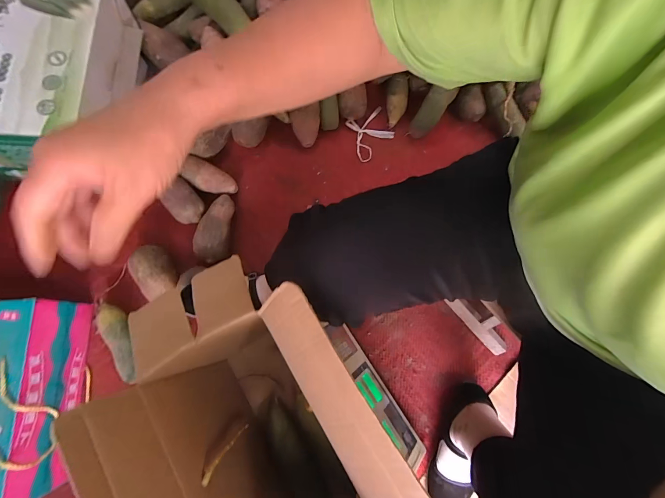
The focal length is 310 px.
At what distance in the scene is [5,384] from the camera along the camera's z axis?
0.499m

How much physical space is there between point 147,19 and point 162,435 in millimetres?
924

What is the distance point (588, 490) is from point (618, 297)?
0.251 metres

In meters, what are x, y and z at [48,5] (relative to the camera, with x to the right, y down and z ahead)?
(-0.489, -0.420, 0.527)

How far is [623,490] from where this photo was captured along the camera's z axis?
315mm

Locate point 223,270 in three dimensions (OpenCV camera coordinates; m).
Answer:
(-0.130, 0.026, 0.368)

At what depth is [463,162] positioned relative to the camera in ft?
1.309

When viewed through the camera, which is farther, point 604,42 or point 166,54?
point 166,54

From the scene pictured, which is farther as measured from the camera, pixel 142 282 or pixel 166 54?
pixel 166 54

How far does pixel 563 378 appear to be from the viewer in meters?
0.416

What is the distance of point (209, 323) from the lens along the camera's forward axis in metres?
0.317

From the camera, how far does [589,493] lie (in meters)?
0.320

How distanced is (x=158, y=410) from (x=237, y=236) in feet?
1.530

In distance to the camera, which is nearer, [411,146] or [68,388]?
[68,388]

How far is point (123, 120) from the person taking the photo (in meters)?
0.180

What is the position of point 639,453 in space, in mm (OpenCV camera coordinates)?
(336, 223, 335)

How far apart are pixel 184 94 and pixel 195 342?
0.226 m

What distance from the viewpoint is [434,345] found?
2.204 feet

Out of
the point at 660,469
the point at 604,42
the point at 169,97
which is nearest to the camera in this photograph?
the point at 604,42

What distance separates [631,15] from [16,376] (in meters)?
0.823

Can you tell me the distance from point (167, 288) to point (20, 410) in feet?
0.929

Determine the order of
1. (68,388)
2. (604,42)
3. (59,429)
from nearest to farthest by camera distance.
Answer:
(604,42), (59,429), (68,388)

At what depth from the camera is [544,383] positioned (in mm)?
419
